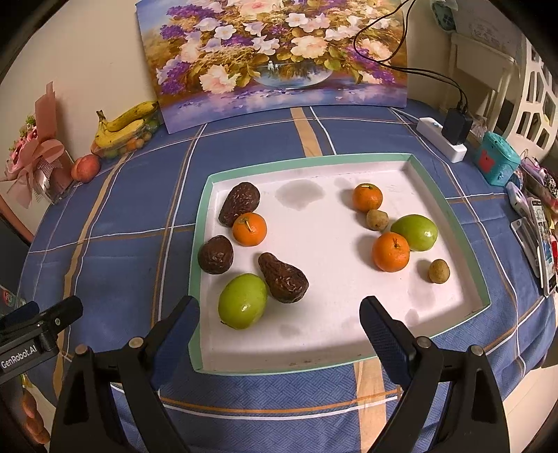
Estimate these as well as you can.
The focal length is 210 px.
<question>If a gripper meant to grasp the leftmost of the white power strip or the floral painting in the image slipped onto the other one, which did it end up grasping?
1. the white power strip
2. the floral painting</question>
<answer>1</answer>
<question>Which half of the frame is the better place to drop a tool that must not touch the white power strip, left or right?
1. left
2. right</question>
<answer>1</answer>
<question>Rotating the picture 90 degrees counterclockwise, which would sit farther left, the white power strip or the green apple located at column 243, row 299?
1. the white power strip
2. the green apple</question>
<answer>1</answer>
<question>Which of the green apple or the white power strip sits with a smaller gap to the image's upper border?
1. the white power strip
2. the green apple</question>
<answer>1</answer>
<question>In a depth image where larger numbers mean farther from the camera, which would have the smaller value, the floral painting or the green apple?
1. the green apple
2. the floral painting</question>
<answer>1</answer>
